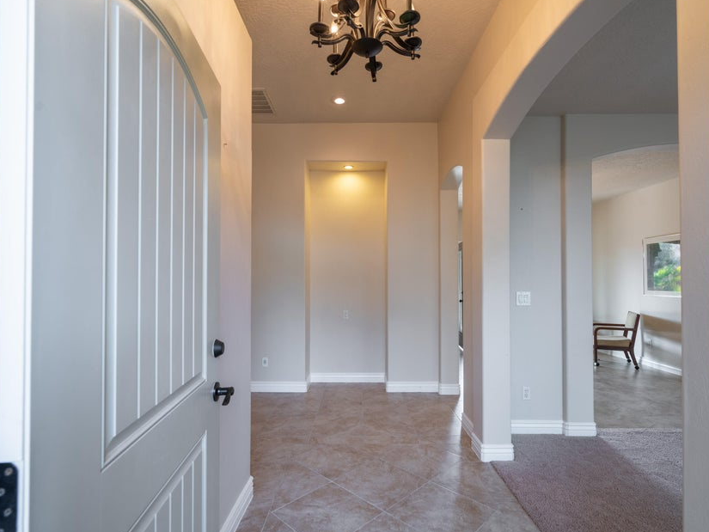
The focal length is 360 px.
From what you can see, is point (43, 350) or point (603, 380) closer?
point (43, 350)

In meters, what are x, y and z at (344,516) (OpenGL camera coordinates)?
(-0.06, -1.38, -1.98)

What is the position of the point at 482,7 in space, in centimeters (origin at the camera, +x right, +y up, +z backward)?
(83, 166, -233)

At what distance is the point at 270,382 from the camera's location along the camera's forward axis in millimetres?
4173

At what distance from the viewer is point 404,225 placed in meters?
4.21

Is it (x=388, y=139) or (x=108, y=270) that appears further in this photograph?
(x=388, y=139)

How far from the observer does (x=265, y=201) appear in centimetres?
424

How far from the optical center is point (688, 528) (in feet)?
2.69

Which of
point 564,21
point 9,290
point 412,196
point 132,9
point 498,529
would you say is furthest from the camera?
point 412,196

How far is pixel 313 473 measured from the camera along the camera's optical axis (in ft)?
7.98

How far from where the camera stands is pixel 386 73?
309 cm

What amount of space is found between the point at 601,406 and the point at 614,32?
3574 mm

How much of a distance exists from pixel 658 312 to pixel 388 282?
4528 mm

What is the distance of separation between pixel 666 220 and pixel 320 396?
223 inches

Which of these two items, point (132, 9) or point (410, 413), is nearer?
point (132, 9)

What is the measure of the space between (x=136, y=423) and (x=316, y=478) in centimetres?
196

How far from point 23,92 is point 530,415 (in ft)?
11.9

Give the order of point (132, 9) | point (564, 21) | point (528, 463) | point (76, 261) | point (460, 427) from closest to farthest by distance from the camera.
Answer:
point (76, 261) < point (132, 9) < point (564, 21) < point (528, 463) < point (460, 427)

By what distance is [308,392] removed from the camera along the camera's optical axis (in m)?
4.22

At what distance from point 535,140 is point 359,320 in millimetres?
2823

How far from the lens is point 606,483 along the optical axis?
7.55 ft

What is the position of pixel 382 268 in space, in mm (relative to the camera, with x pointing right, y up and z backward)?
(376, -35, -4738)

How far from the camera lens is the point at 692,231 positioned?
2.75 feet
